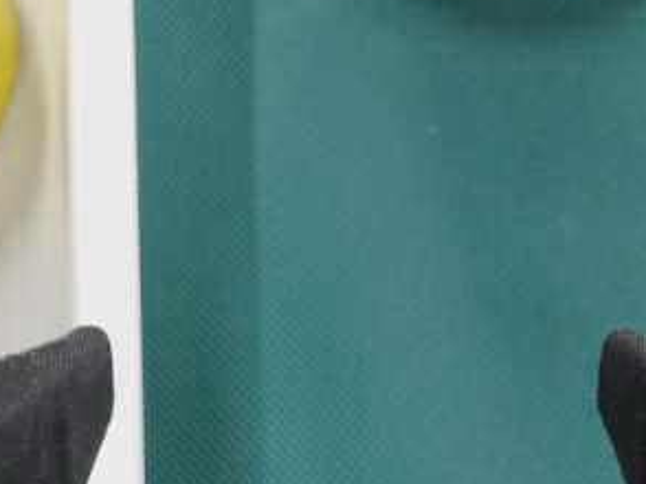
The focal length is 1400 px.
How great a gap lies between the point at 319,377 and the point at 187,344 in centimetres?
2.5

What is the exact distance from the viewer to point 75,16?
22.0 cm

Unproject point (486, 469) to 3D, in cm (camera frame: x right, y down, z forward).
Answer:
(2.8, 3.9, 24.1)

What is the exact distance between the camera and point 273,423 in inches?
9.69

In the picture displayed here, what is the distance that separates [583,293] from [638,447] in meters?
0.099

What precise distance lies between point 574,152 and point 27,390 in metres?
0.139

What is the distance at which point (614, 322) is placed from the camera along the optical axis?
245 mm

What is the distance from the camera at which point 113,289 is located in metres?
0.212

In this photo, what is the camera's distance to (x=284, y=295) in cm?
25.1

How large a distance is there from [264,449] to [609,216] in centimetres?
7.4

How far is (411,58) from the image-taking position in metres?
0.258

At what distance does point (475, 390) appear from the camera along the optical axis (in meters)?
0.244

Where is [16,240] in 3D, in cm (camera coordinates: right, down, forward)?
(-5.6, 0.0, 25.6)

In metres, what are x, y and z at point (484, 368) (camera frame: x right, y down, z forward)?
(0.028, 0.022, 0.245)

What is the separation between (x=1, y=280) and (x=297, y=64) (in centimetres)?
6.7

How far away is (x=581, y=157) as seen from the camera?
0.251m

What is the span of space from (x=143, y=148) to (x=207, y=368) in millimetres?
43

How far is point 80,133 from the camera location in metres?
0.216
